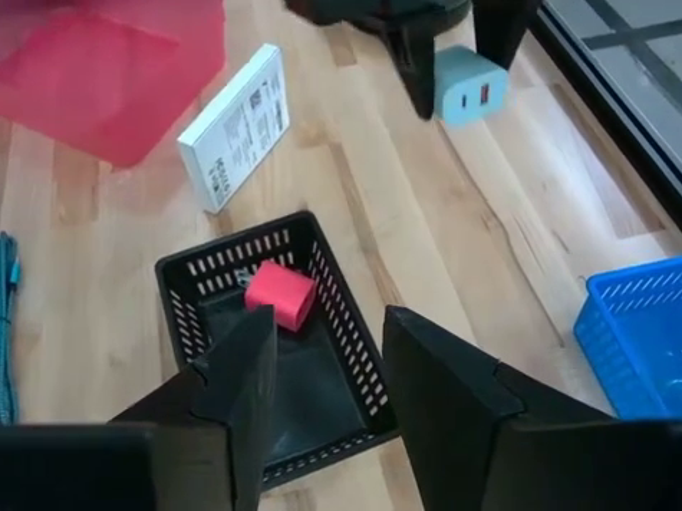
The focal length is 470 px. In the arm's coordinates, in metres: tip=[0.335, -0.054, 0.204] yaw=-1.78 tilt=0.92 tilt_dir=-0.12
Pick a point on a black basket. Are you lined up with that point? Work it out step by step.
Black basket: at (332, 408)
Going straight down, the gripper lands at: (346, 448)
Gap right in the picture ≈ -0.009 m
Gap up in the picture ≈ 0.032 m
Picture right, in the arm's axes = (cos(yaw), sin(yaw)) = (cos(-1.78), sin(-1.78)) = (-0.208, -0.978)
Picture up, in the arm's axes = (-sin(yaw), cos(yaw)) = (0.978, -0.208)
Move = gap right × picture right + gap up × picture up = -0.009 × (-0.208, -0.978) + 0.032 × (0.978, -0.208) = (0.033, 0.002) m
Target = tip + move = (0.335, -0.054) + (0.033, 0.002) = (0.368, -0.052) m
Length of the move = √(0.033² + 0.002²) = 0.033 m
Lined up (within 0.02 m)? 0.033 ≥ 0.02, so no
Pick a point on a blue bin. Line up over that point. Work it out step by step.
Blue bin: at (664, 330)
Going straight down, the gripper lands at: (346, 448)
Gap right in the picture ≈ 0.224 m
Gap up in the picture ≈ 0.081 m
Picture right, in the arm's axes = (cos(yaw), sin(yaw)) = (cos(-1.78), sin(-1.78)) = (-0.208, -0.978)
Picture up, in the arm's axes = (-sin(yaw), cos(yaw)) = (0.978, -0.208)
Move = gap right × picture right + gap up × picture up = 0.224 × (-0.208, -0.978) + 0.081 × (0.978, -0.208) = (0.033, -0.236) m
Target = tip + move = (0.335, -0.054) + (0.033, -0.236) = (0.368, -0.290) m
Length of the move = √(0.033² + (-0.236)²) = 0.238 m
Lined up before the move (within 0.02 m)? 0.238 ≥ 0.02, so no
